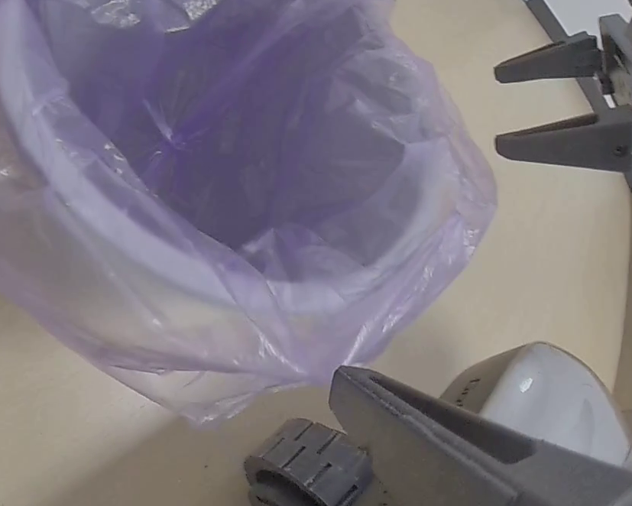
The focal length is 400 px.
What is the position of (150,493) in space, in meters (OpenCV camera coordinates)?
(-0.122, 0.213, 0.301)

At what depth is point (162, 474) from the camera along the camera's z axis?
1.022ft

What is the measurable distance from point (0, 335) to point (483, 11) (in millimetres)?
1591

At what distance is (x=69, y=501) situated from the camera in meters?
0.256

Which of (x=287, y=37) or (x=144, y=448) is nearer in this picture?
(x=287, y=37)

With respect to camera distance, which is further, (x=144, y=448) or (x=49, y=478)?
(x=144, y=448)

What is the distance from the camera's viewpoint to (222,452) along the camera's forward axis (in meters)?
0.352

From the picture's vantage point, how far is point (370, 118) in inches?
8.66

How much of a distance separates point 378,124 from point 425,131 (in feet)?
0.083

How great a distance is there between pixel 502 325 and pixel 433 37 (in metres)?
0.626

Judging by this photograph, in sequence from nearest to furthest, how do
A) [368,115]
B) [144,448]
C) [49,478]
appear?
[368,115], [49,478], [144,448]

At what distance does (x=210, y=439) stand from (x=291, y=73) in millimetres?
313

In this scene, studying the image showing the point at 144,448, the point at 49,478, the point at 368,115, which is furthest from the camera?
the point at 144,448

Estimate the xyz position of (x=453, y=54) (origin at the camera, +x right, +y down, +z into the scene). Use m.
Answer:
(0.358, -0.448, 0.916)

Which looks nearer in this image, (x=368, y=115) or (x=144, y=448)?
(x=368, y=115)

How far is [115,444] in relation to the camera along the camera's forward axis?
290 millimetres

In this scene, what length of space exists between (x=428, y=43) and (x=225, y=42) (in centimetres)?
76.7

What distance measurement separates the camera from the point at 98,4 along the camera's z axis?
14.2 centimetres

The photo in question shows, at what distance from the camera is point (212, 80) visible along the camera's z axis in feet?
0.791

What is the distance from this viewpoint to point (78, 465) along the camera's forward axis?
0.874 ft

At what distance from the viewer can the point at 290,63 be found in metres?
0.232

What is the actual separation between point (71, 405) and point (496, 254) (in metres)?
0.707

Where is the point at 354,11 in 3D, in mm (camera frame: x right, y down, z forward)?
(31, -135, 212)
